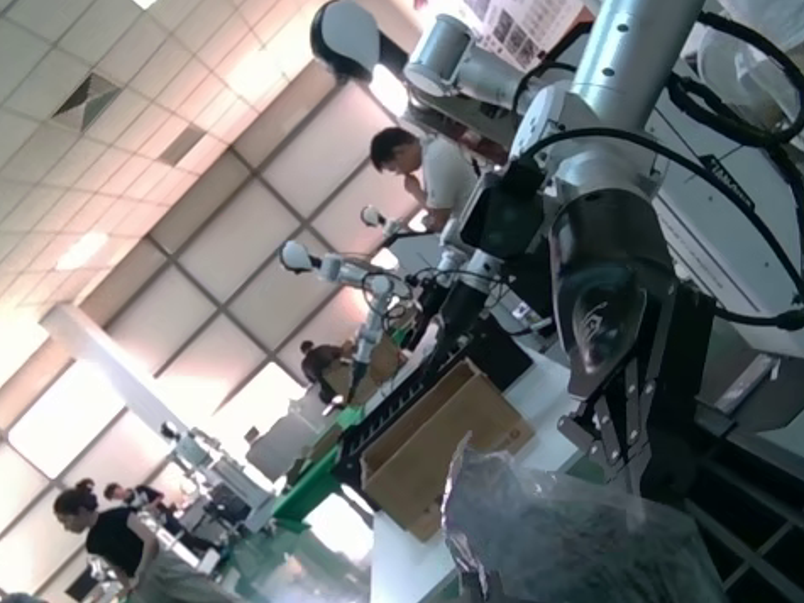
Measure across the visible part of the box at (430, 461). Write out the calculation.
True span ≈ 30.2 cm
Edges: (383, 508), (500, 393)
Span in pixels = sqrt((500 - 383)^2 + (508 - 393)^2) = 164 px
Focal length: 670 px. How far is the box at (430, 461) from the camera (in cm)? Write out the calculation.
Depth = focal length * true span / span in pixels = 670 * 30.2 / 164 = 123.4 cm
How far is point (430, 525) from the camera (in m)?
1.23
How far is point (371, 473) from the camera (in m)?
1.32
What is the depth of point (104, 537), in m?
3.31
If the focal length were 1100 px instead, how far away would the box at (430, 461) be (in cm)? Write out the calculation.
Depth = focal length * true span / span in pixels = 1100 * 30.2 / 164 = 202.6 cm
